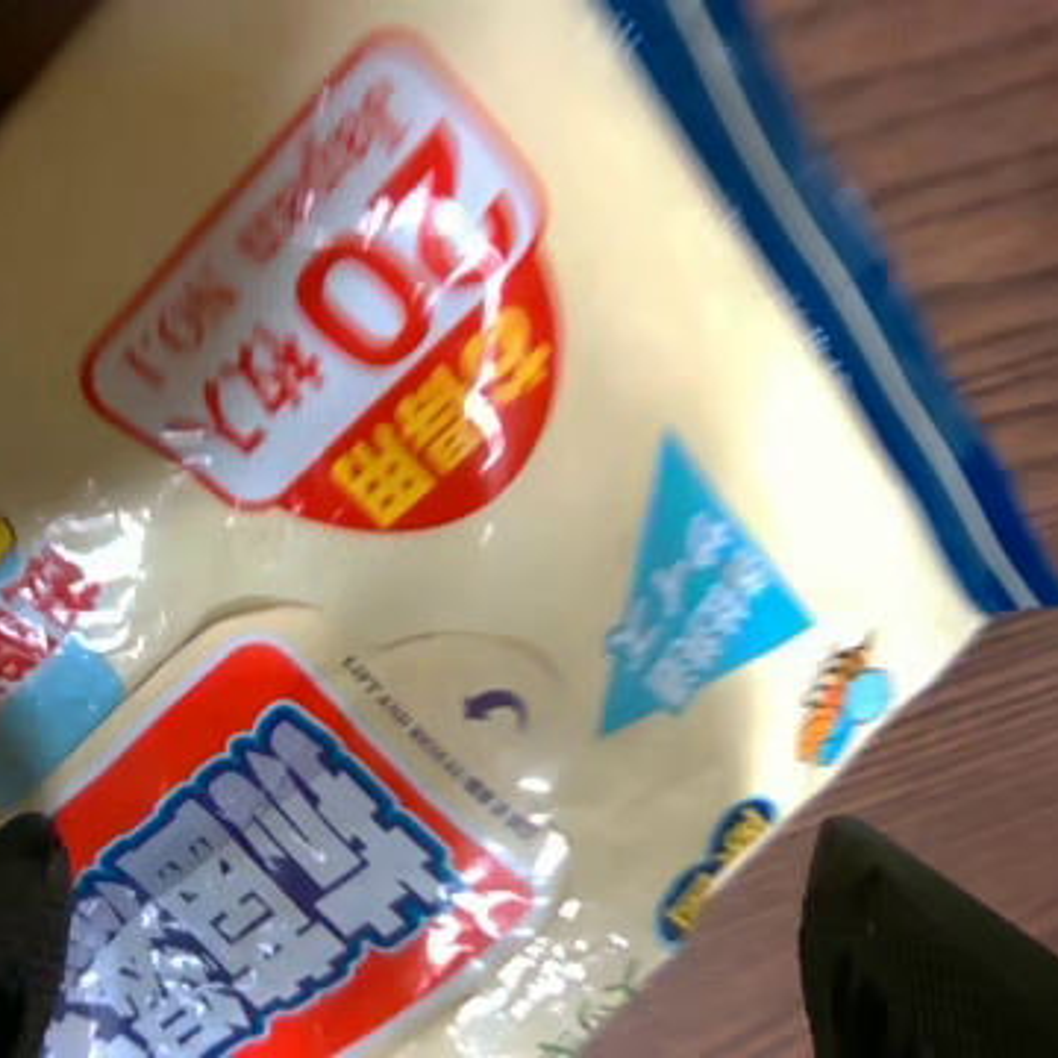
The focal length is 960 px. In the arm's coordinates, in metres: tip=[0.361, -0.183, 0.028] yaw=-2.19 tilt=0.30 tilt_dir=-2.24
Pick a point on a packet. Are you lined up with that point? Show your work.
Packet: at (354, 512)
Going straight down, the gripper lands at: (359, 734)
Error right in the image ≈ 0.000 m
Error up in the image ≈ 0.027 m
Image right, in the arm's axes = (cos(yaw), sin(yaw)) = (cos(-2.19), sin(-2.19)) = (-0.580, -0.814)
Image up, in the arm's axes = (-sin(yaw), cos(yaw)) = (0.814, -0.580)
Move = error right * image right + error up * image up = 0.000 * (-0.580, -0.814) + 0.027 * (0.814, -0.580) = (0.022, -0.016) m
New position = tip + move = (0.361, -0.183) + (0.022, -0.016) = (0.383, -0.199) m
Distance to move = sqrt(0.022^2 + (-0.016)^2) = 0.027 m
Lined up (within 0.02 m)? 0.027 >= 0.02, so no
